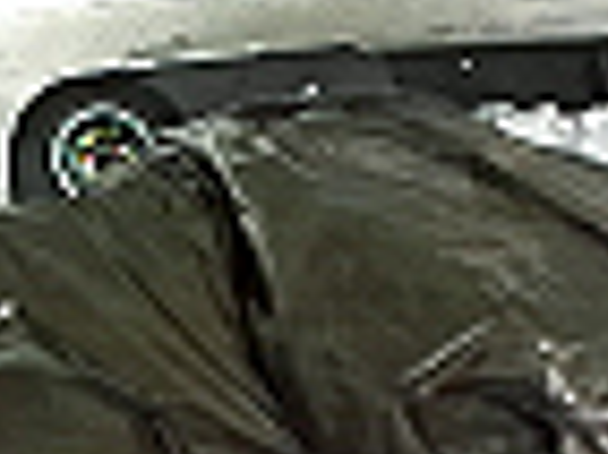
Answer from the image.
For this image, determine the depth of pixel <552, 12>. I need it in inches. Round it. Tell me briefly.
The range from the camera to pixel <552, 12> is 33 inches.
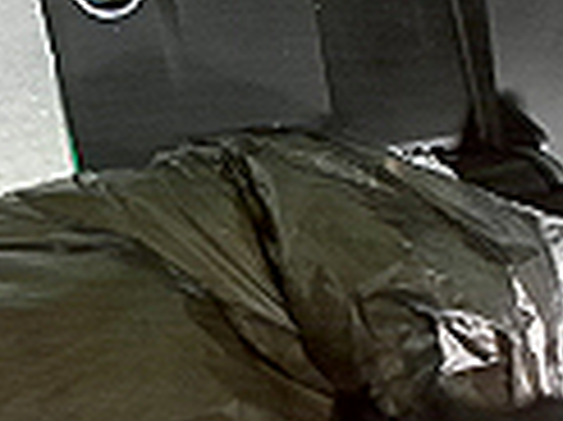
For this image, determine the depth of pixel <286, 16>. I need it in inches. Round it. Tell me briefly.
The range from the camera to pixel <286, 16> is 15 inches.
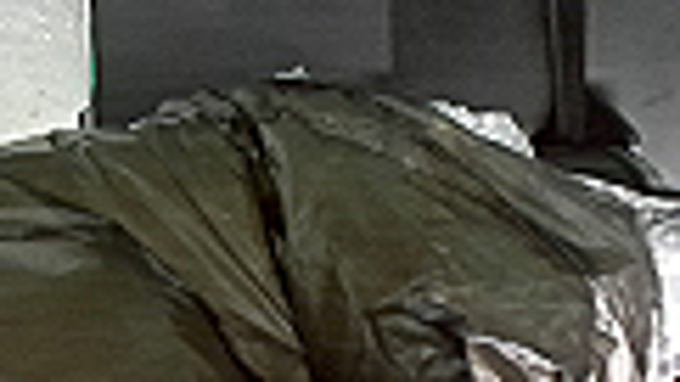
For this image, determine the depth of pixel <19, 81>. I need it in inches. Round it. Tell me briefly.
The range from the camera to pixel <19, 81> is 23 inches.
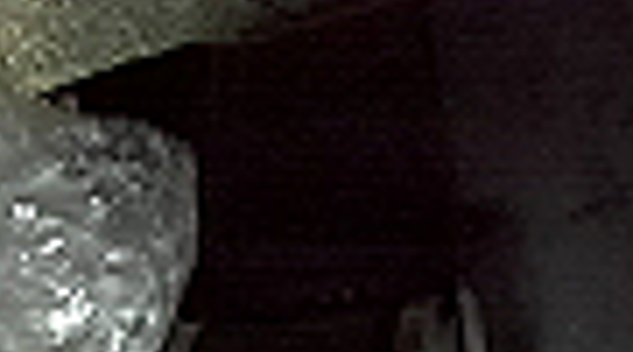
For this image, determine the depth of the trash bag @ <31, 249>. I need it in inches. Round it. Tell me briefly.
The range from the camera to the trash bag @ <31, 249> is 10 inches.
